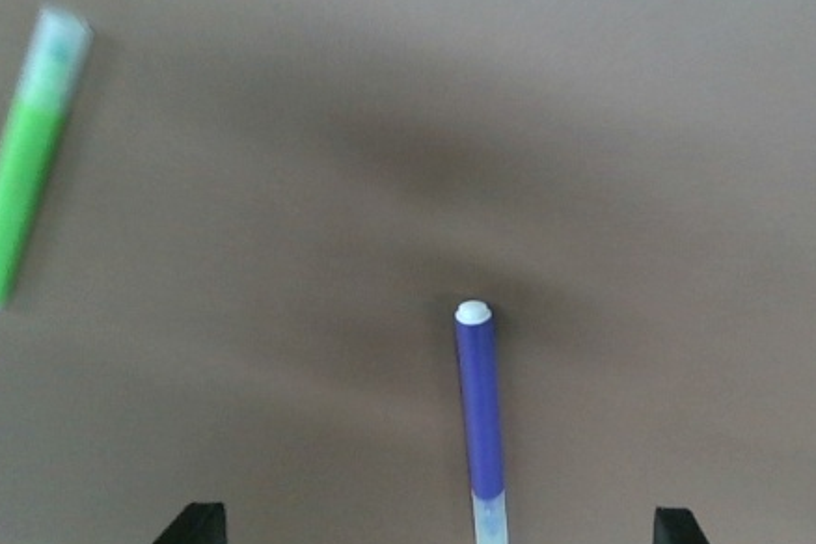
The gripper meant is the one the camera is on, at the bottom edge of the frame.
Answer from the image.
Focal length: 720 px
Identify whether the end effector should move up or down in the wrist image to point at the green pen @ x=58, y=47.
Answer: Up
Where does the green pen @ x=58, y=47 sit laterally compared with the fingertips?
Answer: 14.9 cm left
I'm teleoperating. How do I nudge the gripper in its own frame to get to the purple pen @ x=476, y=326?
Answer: 0.5 cm right, then 1.8 cm up, then 13.8 cm forward
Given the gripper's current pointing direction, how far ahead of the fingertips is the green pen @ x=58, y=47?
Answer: 11.3 cm
